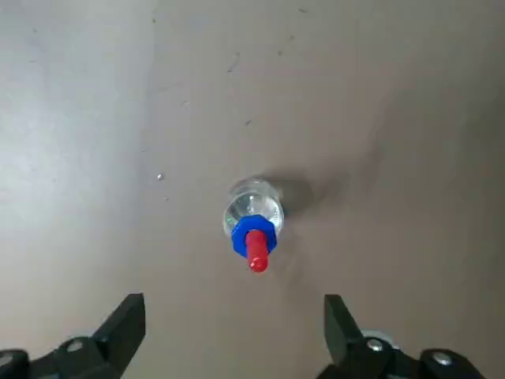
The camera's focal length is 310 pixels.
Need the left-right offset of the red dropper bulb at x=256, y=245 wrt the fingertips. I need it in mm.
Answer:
About 11 millimetres right, I think.
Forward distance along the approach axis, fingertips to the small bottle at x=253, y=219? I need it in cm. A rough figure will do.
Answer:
Estimated 8 centimetres.
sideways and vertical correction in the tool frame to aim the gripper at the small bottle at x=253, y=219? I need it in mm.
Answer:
Go 8 millimetres right and 23 millimetres up.
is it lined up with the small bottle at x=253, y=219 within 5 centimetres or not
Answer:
yep
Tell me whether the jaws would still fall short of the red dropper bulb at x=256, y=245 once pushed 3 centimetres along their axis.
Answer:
yep
